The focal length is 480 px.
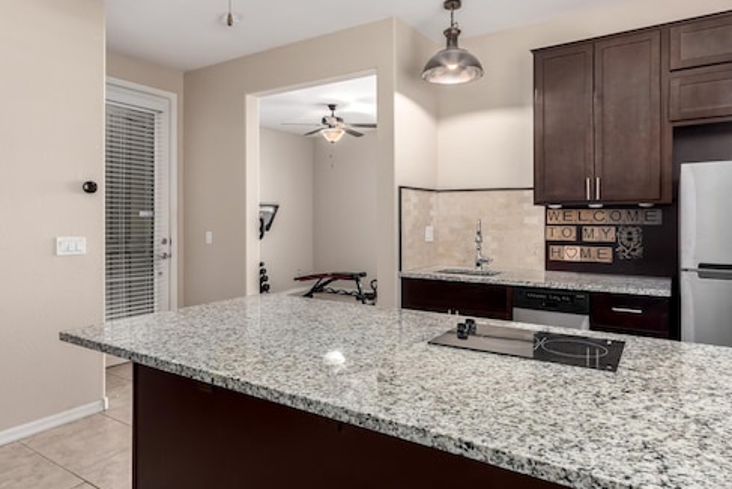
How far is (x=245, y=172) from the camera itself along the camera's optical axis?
13.9ft

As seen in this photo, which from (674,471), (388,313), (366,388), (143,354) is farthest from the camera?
(388,313)

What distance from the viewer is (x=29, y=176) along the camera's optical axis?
2.93 metres

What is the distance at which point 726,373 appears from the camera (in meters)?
1.12

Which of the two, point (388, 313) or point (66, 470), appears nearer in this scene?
point (388, 313)

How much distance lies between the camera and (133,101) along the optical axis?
435cm

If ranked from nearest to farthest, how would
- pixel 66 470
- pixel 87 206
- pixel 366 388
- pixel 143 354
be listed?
pixel 366 388
pixel 143 354
pixel 66 470
pixel 87 206

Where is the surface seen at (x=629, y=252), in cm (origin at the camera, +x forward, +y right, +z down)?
(324, 179, 5)

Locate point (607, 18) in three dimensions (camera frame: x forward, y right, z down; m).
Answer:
(3.20, 1.67, -1.56)

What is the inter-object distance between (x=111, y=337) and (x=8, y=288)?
186 centimetres

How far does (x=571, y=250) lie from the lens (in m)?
3.43

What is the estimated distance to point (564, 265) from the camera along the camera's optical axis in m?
3.46

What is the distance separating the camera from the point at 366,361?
126 centimetres

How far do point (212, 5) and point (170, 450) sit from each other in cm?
283

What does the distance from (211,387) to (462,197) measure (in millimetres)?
2820

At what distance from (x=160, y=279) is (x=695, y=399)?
446 cm

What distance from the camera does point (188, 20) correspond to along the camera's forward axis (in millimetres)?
3476

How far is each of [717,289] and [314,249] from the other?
6.10 meters

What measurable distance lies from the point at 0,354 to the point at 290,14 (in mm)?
2758

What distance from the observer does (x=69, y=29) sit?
121 inches

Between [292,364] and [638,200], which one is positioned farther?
[638,200]

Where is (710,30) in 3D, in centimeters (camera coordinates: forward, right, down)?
(263, 197, -122)

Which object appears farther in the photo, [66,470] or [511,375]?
[66,470]
